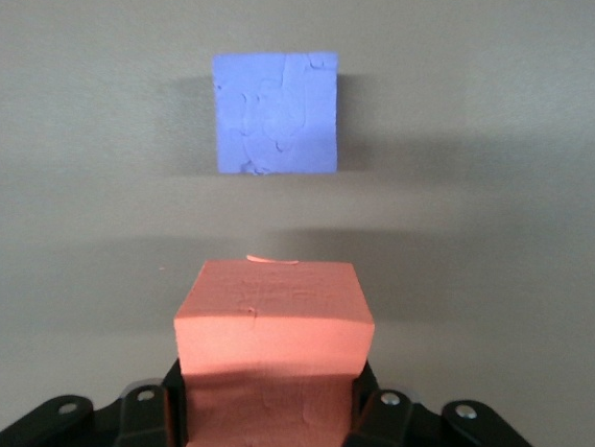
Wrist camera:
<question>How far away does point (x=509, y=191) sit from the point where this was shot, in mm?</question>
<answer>267 millimeters</answer>
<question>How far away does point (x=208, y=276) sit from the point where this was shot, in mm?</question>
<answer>153 millimeters</answer>
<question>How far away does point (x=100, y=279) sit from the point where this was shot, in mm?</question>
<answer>282 millimeters</answer>
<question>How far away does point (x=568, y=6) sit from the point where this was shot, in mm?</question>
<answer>243 millimeters</answer>
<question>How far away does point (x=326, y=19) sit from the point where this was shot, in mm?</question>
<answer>245 millimeters</answer>
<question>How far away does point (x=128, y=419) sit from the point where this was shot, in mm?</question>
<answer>105 millimeters</answer>
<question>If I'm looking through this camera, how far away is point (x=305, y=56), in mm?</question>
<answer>195 millimeters</answer>
